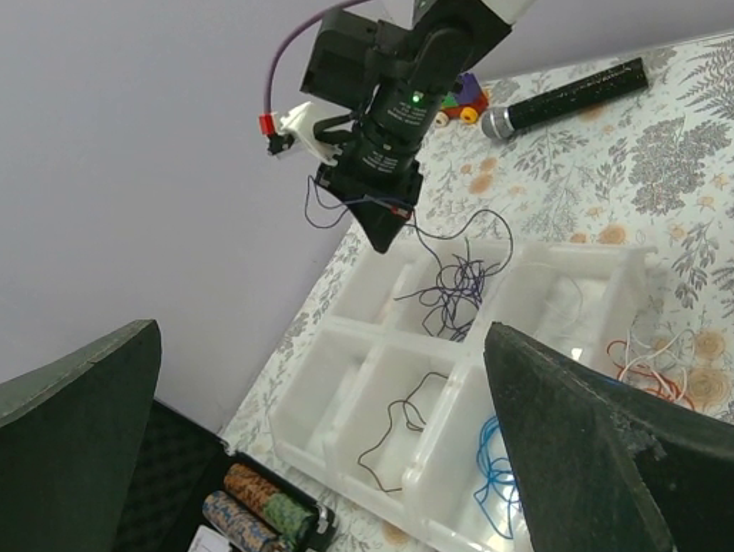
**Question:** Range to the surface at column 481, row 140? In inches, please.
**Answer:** I'd say 36.3 in.

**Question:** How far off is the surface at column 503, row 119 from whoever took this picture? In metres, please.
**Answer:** 0.854 m.

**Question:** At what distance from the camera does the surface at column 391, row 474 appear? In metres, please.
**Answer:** The camera is 0.642 m from the surface at column 391, row 474.

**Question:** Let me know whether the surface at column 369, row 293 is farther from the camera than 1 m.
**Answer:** No

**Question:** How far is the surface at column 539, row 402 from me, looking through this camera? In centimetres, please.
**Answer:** Somewhere near 11.5 cm.

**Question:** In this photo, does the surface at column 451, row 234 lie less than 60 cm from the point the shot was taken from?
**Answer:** No

